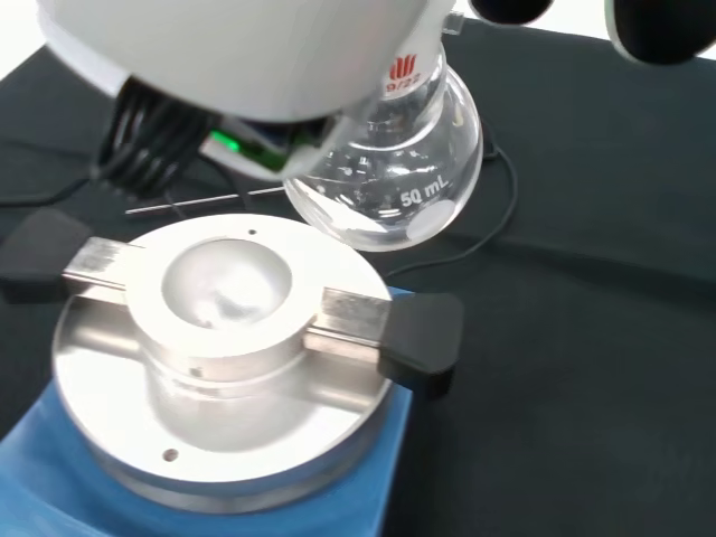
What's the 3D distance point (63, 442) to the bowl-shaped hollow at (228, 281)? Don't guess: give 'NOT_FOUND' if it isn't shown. Roughly 9.5 cm
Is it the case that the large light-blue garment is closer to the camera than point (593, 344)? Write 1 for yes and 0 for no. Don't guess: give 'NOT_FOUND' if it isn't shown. NOT_FOUND
